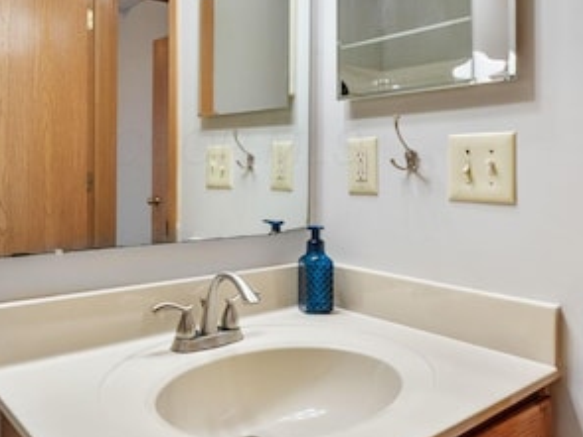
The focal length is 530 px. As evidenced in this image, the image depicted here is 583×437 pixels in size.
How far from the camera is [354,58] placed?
1.18 meters

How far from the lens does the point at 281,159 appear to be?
1.25 meters

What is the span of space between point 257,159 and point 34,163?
51 centimetres

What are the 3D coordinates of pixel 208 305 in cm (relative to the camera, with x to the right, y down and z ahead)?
(-16, 15, 98)

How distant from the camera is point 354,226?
4.06ft

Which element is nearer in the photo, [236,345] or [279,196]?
[236,345]

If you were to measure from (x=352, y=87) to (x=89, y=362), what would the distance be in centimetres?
76

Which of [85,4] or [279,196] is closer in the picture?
[85,4]

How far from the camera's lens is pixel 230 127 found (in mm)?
1168

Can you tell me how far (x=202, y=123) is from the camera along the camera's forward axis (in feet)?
3.64

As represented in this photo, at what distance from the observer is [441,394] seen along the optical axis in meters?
0.82

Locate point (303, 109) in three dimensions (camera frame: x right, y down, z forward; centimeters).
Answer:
(2, -27, 128)

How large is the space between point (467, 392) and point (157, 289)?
54cm

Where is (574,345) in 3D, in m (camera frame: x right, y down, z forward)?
(0.44, 0.19, 0.94)

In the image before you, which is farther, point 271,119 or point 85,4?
point 271,119

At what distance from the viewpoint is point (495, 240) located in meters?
1.01

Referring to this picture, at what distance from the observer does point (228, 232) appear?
3.78ft

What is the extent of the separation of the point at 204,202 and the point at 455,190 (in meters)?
0.50

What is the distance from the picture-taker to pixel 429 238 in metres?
1.10

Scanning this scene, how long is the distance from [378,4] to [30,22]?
0.71 meters

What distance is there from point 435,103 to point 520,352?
0.46 metres
